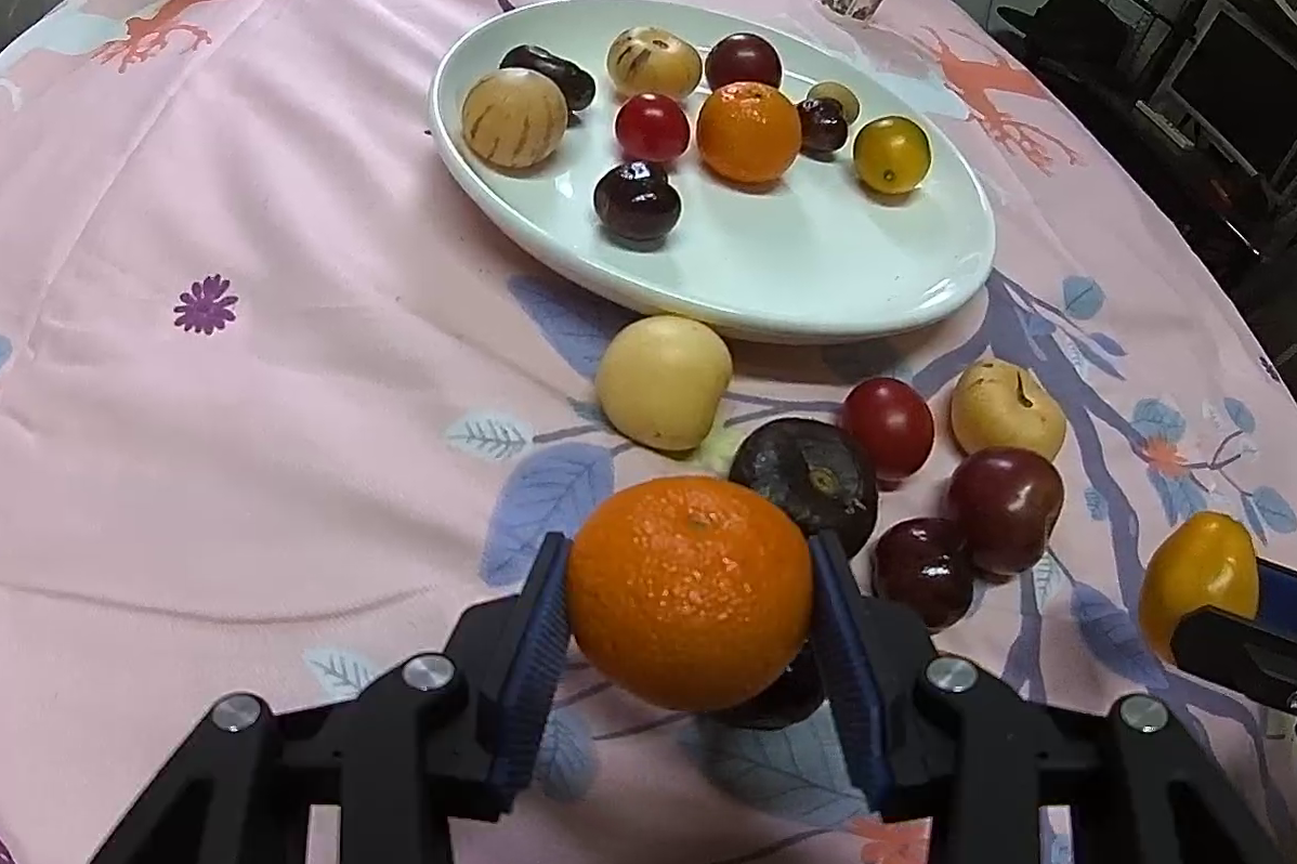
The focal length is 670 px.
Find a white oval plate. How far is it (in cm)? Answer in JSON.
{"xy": [795, 276], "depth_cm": 25.8}
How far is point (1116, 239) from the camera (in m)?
0.37
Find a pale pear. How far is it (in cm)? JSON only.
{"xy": [665, 381], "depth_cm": 18.1}
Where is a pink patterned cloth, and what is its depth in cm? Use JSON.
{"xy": [201, 395], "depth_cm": 16.3}
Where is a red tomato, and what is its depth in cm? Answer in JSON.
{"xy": [887, 428], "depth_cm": 19.6}
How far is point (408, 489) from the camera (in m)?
0.17
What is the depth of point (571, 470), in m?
0.18
